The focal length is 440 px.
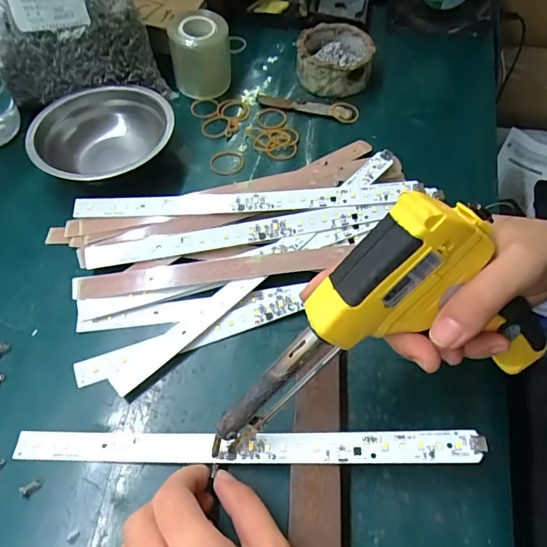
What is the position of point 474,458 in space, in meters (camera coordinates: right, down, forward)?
(0.111, 0.102, 0.243)

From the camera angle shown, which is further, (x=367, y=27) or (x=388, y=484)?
(x=367, y=27)

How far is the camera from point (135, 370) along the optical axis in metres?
0.310

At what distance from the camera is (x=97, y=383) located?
307 millimetres

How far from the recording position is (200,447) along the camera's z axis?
0.276 m

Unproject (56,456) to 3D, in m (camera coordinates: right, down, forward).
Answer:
(-0.138, 0.117, 0.282)

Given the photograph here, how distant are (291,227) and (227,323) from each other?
0.093 metres

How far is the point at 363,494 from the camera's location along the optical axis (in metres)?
0.266

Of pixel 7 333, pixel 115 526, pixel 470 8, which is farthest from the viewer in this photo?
pixel 470 8

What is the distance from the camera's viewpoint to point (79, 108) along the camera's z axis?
0.429 meters

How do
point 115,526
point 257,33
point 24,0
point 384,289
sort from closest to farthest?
point 384,289 → point 115,526 → point 24,0 → point 257,33

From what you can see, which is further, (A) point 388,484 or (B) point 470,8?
(B) point 470,8

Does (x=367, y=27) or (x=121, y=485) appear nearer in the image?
(x=121, y=485)

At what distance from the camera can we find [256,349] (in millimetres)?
322

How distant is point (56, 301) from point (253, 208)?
173 mm

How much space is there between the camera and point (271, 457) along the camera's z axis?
0.266 meters

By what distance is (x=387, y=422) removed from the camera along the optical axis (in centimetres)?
28.7

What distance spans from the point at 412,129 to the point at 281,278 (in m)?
0.229

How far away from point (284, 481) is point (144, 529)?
0.292ft

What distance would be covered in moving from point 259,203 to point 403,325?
0.181m

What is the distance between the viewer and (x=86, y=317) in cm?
33.5

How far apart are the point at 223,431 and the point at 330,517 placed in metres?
0.076

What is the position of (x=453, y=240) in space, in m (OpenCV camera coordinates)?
(0.081, -0.015, 0.198)
